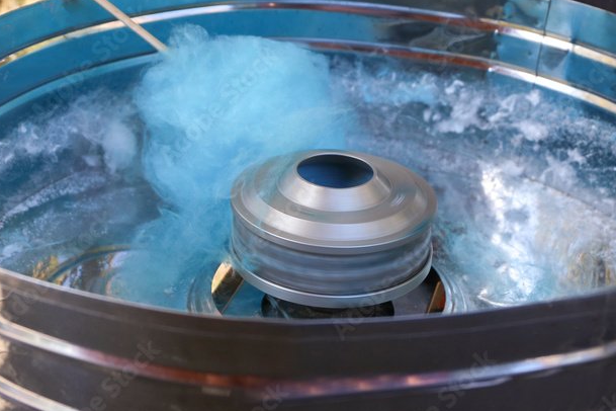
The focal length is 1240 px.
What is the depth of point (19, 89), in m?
0.967
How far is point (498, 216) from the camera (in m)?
1.002
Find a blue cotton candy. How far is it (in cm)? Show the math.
Position in the image: (220, 143)
Edges: (130, 297), (276, 42)
Size in the image = sqrt((276 - 130)^2 + (297 - 42)^2) = 294 px
Actual size: about 23.0 cm
Distance from the camera = focal length * actual size / size in the image = 1240 * 23.0 / 294 = 97.0 cm
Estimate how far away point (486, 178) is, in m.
1.028
